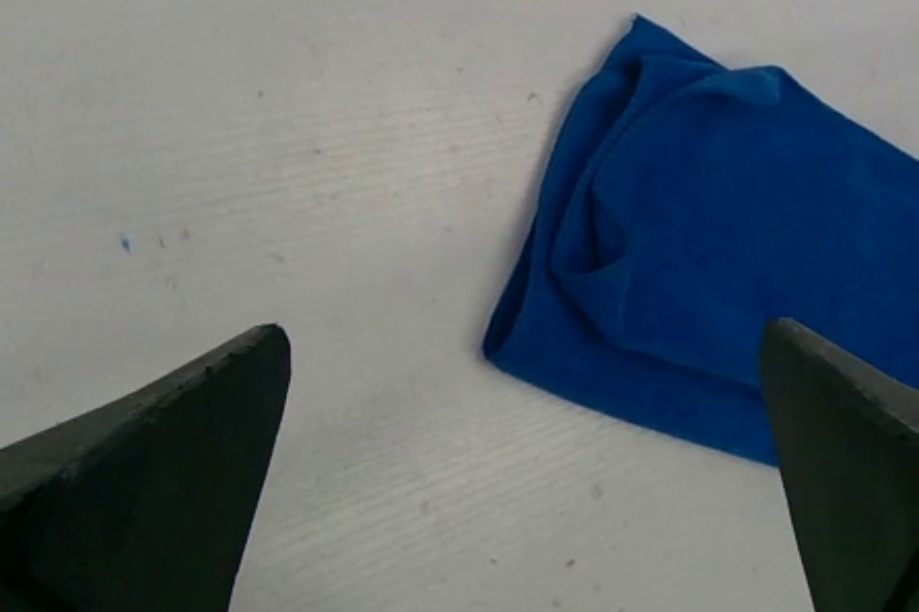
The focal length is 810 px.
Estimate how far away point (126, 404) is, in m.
0.104
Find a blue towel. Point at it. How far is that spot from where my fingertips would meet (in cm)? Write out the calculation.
Where the fingertips would meet: pixel (525, 333), depth ≈ 14.8 cm
Blue towel: pixel (713, 205), depth ≈ 35.6 cm
Forward = object depth - fingertip depth = 35.6 - 14.8 = 20.8 cm
Right of the fingertips ≈ 7.2 cm
Down from the fingertips ≈ -2.2 cm
Total distance = √(forward² + right² + down²) = √(20.8² + 7.2² + (-2.2)²) = 22.1 cm
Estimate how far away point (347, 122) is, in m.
0.298
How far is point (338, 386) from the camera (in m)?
0.287
